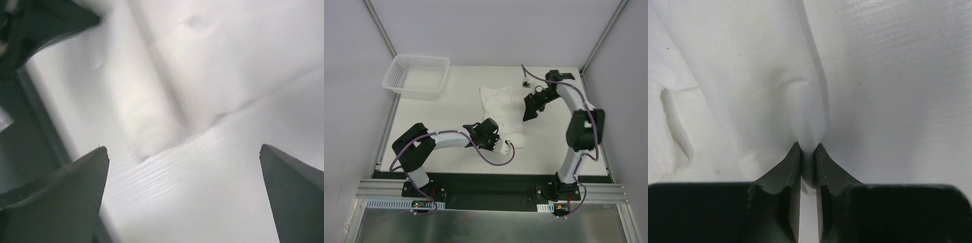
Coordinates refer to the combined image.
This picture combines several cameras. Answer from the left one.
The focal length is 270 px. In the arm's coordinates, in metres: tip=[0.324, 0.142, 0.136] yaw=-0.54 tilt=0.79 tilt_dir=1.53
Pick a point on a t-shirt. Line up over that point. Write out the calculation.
T-shirt: pixel (193, 49)
Where the gripper would land: (243, 110)
Offset right in the image ≈ -0.055 m
Offset up in the image ≈ 0.060 m
Image right, in the arm's axes = (cos(yaw), sin(yaw)) = (cos(-0.54), sin(-0.54)) = (0.858, -0.514)
Image up, in the arm's axes = (-sin(yaw), cos(yaw)) = (0.514, 0.858)
Move = offset right × image right + offset up × image up = -0.055 × (0.858, -0.514) + 0.060 × (0.514, 0.858) = (-0.016, 0.080) m
Goal = tip + move = (0.324, 0.142) + (-0.016, 0.080) = (0.308, 0.222) m
Distance to move = √((-0.016)² + 0.080²) = 0.082 m
Lined up before the move (within 0.02 m)? 0.082 ≥ 0.02, so no
